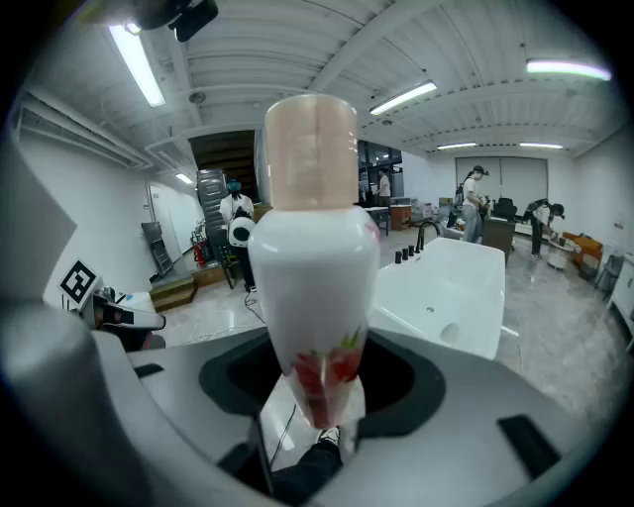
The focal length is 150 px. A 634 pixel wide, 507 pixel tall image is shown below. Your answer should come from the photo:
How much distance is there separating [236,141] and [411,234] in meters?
4.750

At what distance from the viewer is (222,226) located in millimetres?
2117

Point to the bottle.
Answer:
(311, 258)

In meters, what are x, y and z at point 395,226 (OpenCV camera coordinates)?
(2.334, -0.894, 4.358)

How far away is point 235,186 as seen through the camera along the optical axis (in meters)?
1.781

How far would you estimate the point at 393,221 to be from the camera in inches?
170.78

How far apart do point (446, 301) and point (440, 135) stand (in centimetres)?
460.9

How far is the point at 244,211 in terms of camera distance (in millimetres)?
1692

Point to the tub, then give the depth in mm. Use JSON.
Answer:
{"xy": [451, 288], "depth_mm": 1246}

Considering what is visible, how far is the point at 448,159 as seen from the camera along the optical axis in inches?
155.21

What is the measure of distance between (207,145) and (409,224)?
18.703 ft

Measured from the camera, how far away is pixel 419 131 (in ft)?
9.303

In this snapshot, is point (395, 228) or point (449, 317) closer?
point (449, 317)

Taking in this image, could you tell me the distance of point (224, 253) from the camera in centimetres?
238.5

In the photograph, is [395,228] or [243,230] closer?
[243,230]

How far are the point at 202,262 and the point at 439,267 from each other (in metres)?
3.802

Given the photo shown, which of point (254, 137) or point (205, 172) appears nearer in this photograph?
point (205, 172)

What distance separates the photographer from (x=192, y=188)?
4215 millimetres

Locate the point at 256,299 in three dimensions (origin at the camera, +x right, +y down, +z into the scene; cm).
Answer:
(-84.8, 58.5, 182.2)
